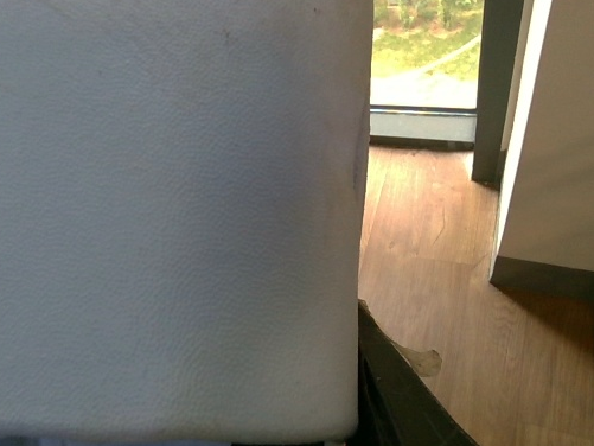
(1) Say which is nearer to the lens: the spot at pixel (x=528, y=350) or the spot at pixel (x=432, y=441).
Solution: spot at pixel (x=432, y=441)
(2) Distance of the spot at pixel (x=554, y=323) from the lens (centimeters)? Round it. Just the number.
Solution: 76
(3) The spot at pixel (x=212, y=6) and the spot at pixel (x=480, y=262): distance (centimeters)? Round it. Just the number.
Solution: 87
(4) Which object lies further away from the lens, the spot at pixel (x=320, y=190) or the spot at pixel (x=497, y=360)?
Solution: spot at pixel (x=497, y=360)
